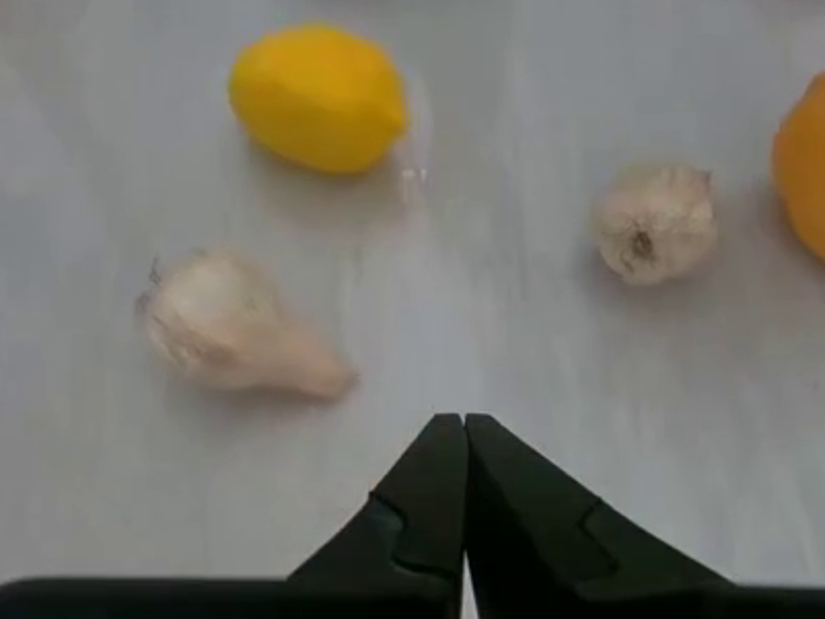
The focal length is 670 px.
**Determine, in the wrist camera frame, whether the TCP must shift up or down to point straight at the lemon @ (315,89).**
up

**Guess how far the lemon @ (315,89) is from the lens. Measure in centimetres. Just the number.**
22.9

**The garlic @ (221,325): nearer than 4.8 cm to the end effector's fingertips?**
No.

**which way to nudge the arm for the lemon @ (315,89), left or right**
left

